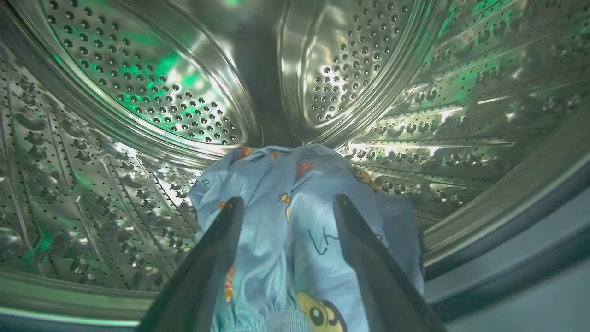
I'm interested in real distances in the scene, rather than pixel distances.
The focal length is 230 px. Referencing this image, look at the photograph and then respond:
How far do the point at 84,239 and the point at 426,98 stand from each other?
397 mm

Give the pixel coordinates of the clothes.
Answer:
(290, 221)

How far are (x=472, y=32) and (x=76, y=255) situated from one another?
44.1 cm

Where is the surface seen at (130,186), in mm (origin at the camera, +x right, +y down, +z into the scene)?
(-198, 30, 265)

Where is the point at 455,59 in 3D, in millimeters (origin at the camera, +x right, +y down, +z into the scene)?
(179, -114, 244)

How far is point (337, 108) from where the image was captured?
34.2 cm

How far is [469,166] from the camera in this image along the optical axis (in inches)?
8.52

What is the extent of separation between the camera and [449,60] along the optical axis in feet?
0.818

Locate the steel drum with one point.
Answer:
(138, 78)

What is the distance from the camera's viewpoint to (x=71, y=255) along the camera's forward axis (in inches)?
7.39

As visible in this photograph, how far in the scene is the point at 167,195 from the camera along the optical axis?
0.286m

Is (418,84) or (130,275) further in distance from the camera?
(418,84)

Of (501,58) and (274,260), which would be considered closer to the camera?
(274,260)

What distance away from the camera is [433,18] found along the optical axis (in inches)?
9.92

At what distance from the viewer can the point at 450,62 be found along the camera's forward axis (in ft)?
0.818

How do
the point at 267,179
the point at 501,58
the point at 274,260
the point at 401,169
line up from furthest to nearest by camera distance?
the point at 401,169 > the point at 501,58 > the point at 267,179 > the point at 274,260

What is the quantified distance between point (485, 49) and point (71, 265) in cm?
43.4

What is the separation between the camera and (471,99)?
8.95 inches

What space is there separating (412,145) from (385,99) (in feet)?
0.270
